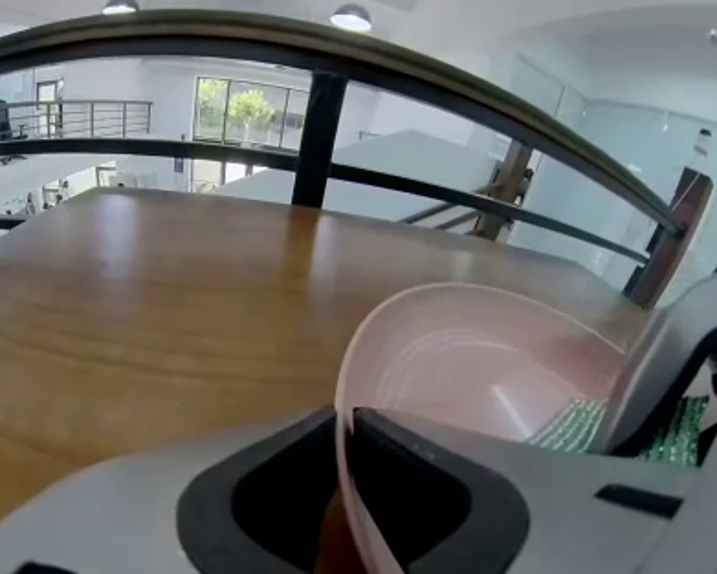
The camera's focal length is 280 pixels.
The depth of the plate seen at (481, 373) is 17.5 centimetres.
The plate seen at (481, 373) and the surface at (426, 382) are 4.5 centimetres apart.
Looking through the camera, the surface at (534, 261) is about 50.5 centimetres away.
From the lens, the surface at (312, 107) is about 41.7 centimetres away.
The straight-line distance between the surface at (552, 63) and the surface at (312, 107) is 409.0 centimetres.
From where the picture was taken, the surface at (426, 382) is about 15.9 centimetres away.
The surface at (541, 275) appears at a camera distance of 43.2 centimetres.
